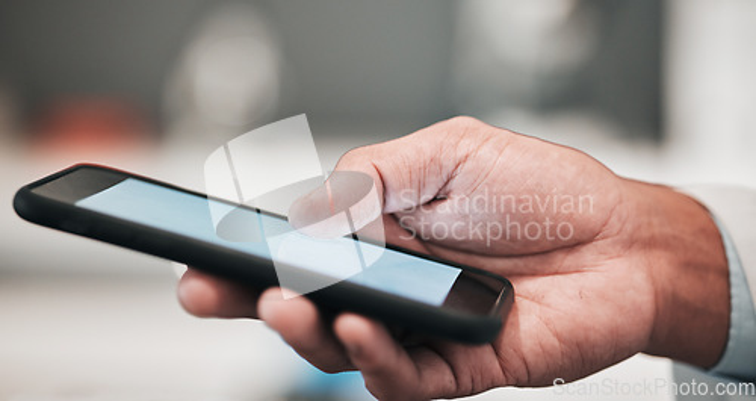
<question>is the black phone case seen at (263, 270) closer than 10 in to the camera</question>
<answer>Yes.</answer>
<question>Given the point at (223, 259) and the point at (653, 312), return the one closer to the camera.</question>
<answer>The point at (223, 259).</answer>
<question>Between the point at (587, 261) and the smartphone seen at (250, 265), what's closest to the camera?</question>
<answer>The smartphone seen at (250, 265).</answer>
